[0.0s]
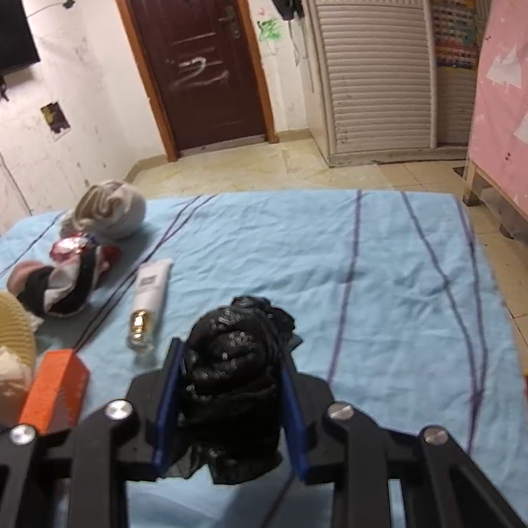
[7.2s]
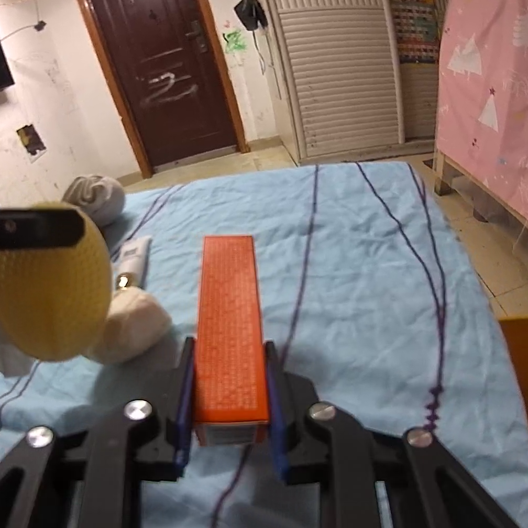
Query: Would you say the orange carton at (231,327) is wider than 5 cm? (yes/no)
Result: no
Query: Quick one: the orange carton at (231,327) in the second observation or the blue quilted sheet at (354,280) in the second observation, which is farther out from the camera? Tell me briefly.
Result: That's the blue quilted sheet.
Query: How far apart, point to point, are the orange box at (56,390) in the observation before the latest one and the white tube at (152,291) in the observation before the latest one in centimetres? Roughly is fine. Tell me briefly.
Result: Roughly 10 cm.
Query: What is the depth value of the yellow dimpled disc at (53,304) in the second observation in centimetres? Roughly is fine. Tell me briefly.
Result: Around 14 cm.
